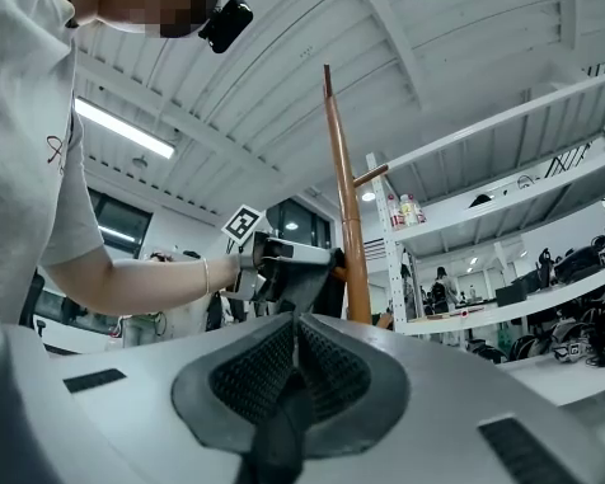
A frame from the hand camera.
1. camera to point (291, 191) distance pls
It's about 256.3 centimetres away.
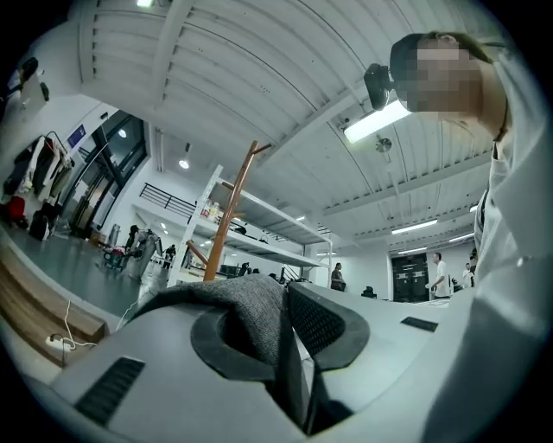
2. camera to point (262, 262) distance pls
It's about 522.7 centimetres away.
